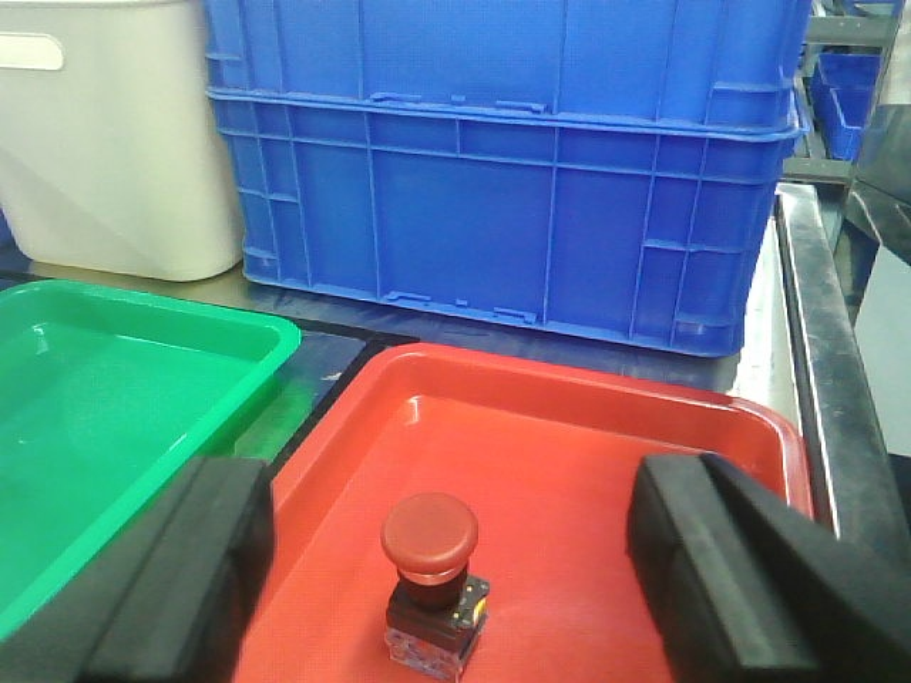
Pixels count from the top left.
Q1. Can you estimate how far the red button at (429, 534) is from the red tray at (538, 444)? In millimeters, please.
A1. roughly 168 mm

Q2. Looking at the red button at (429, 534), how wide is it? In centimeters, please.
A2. roughly 3.6 cm

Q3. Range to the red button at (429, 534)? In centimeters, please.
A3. roughly 27.1 cm

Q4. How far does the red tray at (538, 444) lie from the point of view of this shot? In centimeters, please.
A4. roughly 42.7 cm

